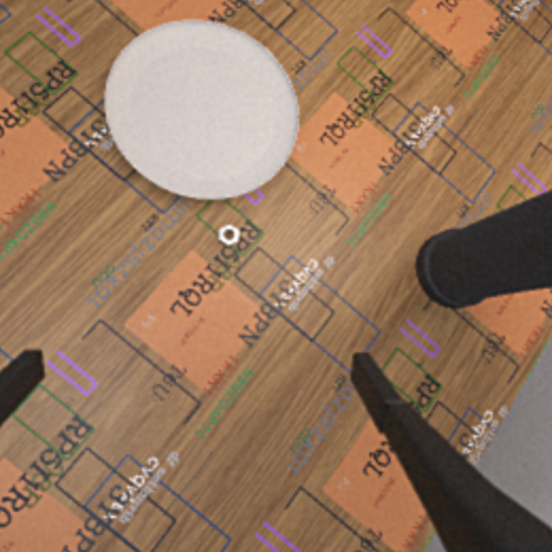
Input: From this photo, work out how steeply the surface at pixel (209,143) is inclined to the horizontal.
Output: 0°
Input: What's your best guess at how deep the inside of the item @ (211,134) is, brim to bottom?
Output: 1.2 cm
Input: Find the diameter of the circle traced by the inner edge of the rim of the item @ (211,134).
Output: 20.4 cm
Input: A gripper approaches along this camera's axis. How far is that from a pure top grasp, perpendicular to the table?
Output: 18°
